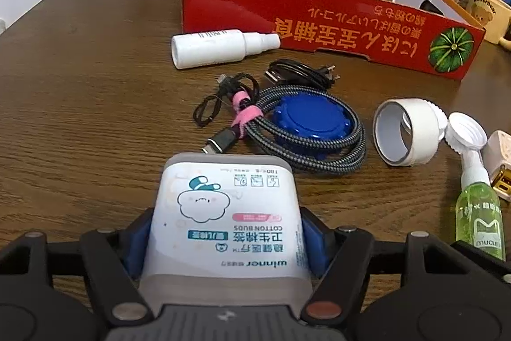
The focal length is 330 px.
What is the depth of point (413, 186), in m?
0.200
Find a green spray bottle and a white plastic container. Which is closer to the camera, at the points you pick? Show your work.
Green spray bottle: at (477, 210), depth ≈ 15.2 cm
White plastic container: at (193, 49), depth ≈ 26.5 cm
Compare the depths: 15.2 < 26.5
Closer to the camera: green spray bottle
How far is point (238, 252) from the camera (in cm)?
11.3
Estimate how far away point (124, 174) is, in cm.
19.4
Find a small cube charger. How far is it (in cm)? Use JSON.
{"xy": [507, 158], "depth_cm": 18.0}
